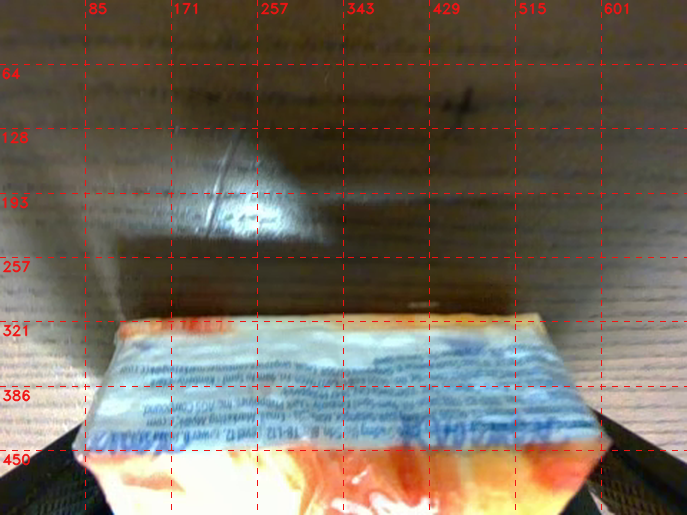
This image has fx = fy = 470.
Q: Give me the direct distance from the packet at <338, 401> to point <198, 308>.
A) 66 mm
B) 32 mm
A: B)
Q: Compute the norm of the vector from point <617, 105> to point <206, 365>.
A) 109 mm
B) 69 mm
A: B)
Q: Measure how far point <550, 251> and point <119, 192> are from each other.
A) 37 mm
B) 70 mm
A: B)
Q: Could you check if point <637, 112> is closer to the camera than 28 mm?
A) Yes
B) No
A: B)
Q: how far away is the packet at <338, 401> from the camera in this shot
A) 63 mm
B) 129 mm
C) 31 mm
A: A)
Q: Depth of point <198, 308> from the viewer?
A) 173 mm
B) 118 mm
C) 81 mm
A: C)
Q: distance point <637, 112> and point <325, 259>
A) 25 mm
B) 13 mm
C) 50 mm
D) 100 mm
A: C)
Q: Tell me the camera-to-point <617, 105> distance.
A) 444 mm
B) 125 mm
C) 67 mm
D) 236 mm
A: C)
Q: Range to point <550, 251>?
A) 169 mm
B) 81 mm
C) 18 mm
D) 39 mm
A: B)
